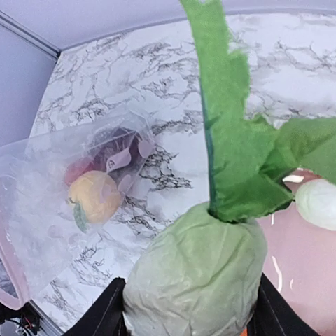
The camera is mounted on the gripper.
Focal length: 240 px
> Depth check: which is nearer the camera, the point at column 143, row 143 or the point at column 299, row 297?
It's the point at column 299, row 297.
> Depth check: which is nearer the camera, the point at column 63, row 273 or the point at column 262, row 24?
It's the point at column 262, row 24.
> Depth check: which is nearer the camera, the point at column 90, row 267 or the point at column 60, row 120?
It's the point at column 90, row 267.
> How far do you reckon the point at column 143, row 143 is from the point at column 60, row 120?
Close to 11.8 in.
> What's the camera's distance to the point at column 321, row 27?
That's 11.1 in.
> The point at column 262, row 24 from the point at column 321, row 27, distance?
My estimate is 4.0 in.
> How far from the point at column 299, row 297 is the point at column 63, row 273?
About 17.3 in apart.
